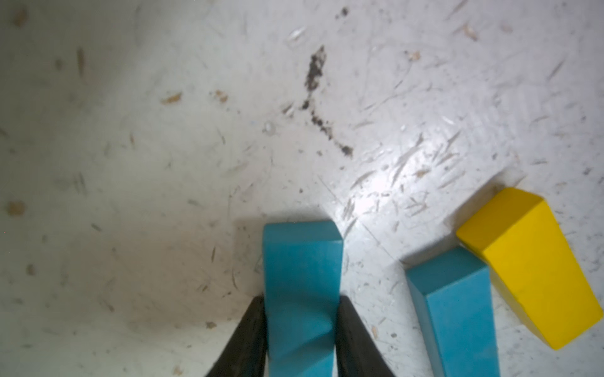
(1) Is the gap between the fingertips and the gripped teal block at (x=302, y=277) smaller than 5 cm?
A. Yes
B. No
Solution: A.
